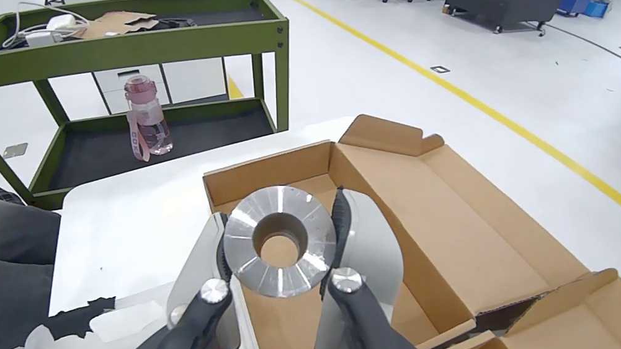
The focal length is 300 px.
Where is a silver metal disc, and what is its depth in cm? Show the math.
Location: (272, 212)
Opposite edges: (279, 186), (279, 297)
Span in the image = 297 - 186 = 111 px
Physical span: about 4.2 cm
Depth = focal length * physical span / span in the image = 300 * 4.2 / 111 = 11.4 cm
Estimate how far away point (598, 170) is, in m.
1.435
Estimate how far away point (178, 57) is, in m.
0.534
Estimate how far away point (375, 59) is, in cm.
230.2
